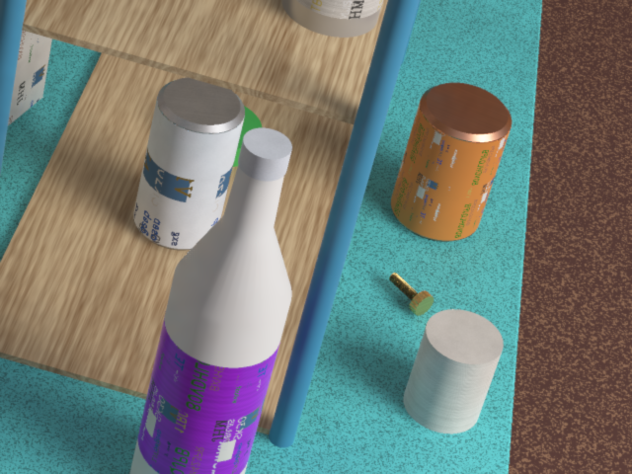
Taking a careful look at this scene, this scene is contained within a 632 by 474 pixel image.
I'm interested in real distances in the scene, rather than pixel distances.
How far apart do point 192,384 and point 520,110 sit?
626mm

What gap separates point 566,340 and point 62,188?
1.180 meters

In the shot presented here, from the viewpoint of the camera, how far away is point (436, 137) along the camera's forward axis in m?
1.735

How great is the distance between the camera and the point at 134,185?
176.4 cm

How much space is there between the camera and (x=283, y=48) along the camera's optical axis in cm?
145.3

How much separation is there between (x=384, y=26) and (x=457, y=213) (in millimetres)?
436

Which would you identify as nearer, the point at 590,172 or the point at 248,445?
the point at 248,445

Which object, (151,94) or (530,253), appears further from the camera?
(530,253)

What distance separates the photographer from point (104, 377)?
1.593 metres

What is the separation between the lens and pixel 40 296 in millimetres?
1644

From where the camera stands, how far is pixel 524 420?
266.8 cm

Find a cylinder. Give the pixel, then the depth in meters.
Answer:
(452, 370), 1.591 meters

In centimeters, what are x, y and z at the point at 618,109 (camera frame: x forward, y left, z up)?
(320.7, -43.2, 18.3)

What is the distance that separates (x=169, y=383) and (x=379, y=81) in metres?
0.239

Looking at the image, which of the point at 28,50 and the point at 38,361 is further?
the point at 28,50

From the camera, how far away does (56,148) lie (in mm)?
1778

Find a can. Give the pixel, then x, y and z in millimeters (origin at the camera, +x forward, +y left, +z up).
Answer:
(188, 162), at (1655, 94, 55)

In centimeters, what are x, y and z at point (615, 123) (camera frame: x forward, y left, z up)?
(317.7, -42.4, 16.0)

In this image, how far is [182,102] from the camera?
65.11 inches
